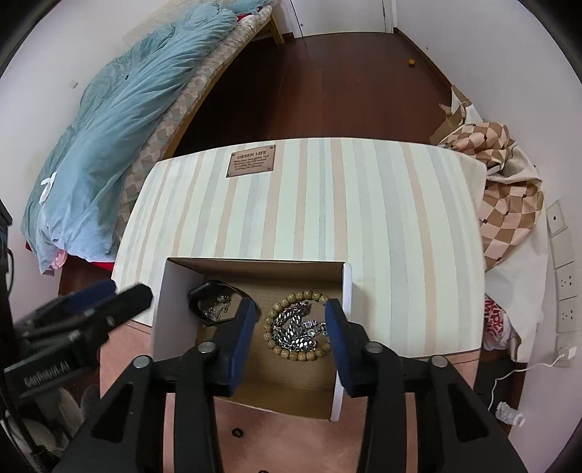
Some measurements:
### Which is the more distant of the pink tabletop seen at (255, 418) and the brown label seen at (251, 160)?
The brown label

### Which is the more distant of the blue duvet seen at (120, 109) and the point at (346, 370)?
The blue duvet seen at (120, 109)

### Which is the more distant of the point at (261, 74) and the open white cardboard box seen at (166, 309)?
The point at (261, 74)

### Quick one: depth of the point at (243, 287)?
24.5cm

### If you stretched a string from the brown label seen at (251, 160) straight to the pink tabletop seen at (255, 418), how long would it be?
33.9cm

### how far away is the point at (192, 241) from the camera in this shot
29.1cm

